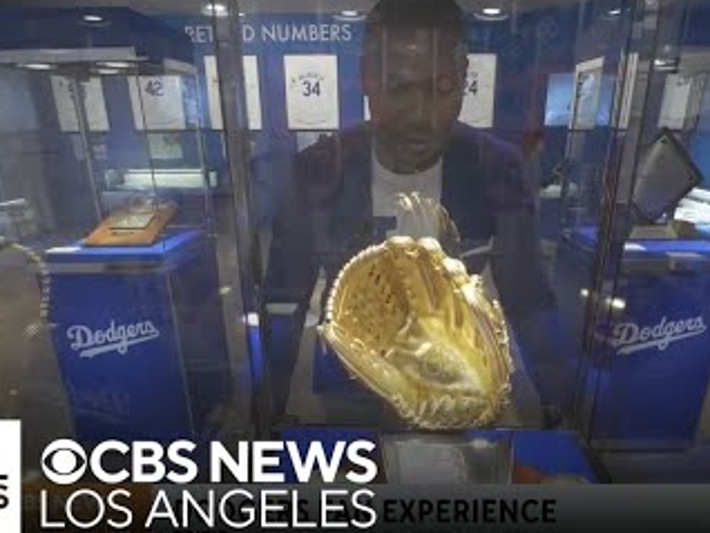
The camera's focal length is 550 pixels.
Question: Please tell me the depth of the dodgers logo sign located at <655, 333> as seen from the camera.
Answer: 213 centimeters.

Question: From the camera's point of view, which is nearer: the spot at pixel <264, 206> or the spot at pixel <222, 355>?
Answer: The spot at pixel <264, 206>.

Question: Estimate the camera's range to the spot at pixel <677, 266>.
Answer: 204 centimeters.

